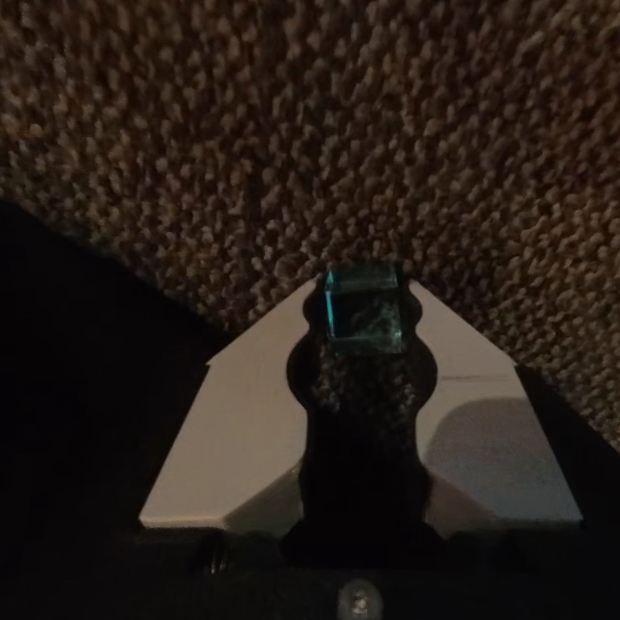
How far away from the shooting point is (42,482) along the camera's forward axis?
12.2 cm

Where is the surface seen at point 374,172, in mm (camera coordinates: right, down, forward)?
(23, -46, 137)

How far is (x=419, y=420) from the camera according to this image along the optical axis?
0.256 feet

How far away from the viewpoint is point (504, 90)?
0.402ft

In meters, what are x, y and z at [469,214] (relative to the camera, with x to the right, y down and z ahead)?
(0.058, -0.034, 0.138)

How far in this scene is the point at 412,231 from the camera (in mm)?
143

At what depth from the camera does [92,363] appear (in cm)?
14.1

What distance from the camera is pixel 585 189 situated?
13.0 cm

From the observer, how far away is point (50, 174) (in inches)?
5.88

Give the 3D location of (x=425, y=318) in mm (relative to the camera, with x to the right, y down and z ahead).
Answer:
(33, 2, 108)

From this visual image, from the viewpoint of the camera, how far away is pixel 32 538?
115mm

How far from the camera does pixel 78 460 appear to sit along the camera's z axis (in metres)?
0.13

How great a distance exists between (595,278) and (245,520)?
147mm
